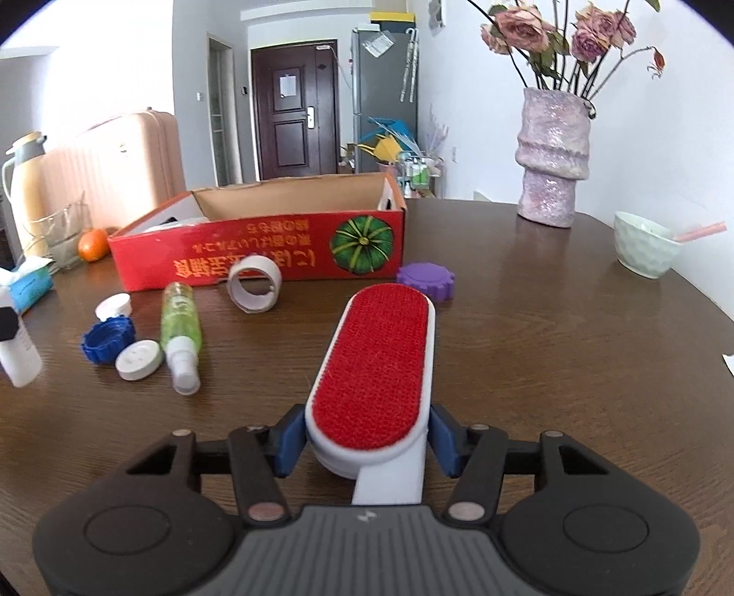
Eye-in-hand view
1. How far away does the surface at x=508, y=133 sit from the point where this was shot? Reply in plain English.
Around 1.03 m.
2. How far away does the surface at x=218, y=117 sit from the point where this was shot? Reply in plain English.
Around 2.96 m.
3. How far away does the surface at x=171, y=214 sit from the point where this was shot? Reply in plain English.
Around 0.42 m.
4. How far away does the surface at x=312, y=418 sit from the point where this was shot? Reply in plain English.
Around 0.13 m.
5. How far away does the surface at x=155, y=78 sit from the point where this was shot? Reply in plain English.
Around 1.74 m.
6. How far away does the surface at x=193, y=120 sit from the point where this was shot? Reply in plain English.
Around 2.34 m.
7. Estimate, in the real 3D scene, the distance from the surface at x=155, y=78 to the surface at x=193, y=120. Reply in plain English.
Best guess: 0.62 m.
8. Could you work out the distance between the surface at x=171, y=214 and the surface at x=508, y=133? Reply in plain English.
Roughly 1.16 m in a straight line.
